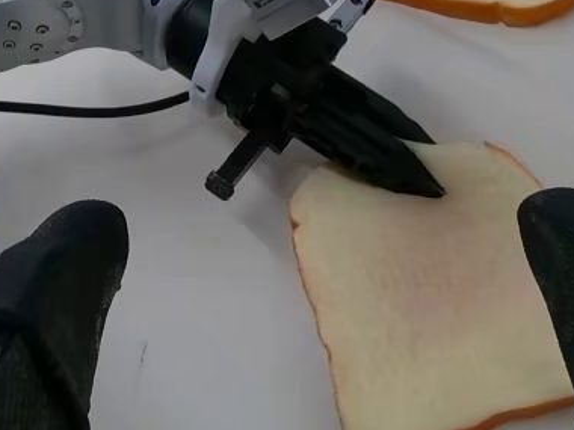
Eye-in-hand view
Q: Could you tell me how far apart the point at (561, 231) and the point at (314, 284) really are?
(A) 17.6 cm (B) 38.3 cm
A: (A)
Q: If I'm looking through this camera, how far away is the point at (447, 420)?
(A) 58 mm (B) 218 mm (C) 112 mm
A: (B)
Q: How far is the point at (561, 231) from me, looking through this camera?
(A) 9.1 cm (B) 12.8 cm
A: (A)
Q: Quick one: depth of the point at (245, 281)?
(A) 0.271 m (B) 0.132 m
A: (A)
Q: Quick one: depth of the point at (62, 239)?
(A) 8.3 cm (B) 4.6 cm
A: (A)
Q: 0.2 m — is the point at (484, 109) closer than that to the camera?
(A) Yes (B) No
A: (B)
